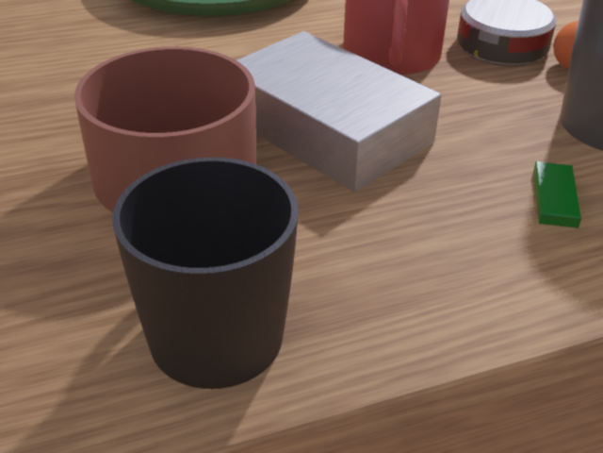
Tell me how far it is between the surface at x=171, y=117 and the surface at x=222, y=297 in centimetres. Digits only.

27

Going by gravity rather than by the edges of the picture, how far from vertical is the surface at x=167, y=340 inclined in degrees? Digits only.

5

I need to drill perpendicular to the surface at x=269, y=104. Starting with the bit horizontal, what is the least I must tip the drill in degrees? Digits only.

0

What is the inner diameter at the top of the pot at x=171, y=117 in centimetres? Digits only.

11

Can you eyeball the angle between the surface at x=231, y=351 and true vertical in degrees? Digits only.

6

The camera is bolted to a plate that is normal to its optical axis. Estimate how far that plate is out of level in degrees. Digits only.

50

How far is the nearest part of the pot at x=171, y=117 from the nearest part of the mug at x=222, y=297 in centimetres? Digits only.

3

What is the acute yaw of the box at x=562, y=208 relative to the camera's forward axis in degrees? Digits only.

9

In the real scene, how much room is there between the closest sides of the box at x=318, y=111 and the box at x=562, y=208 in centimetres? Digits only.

8

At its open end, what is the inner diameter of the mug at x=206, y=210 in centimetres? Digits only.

8

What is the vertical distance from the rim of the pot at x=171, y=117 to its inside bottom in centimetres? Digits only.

7

